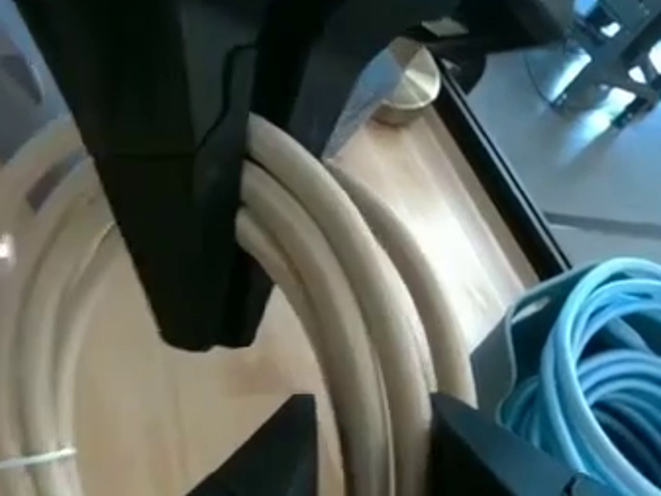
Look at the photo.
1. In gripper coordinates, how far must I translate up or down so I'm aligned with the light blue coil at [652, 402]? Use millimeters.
102 down
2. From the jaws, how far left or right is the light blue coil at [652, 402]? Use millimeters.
159 right
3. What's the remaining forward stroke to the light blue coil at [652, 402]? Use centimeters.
20.0
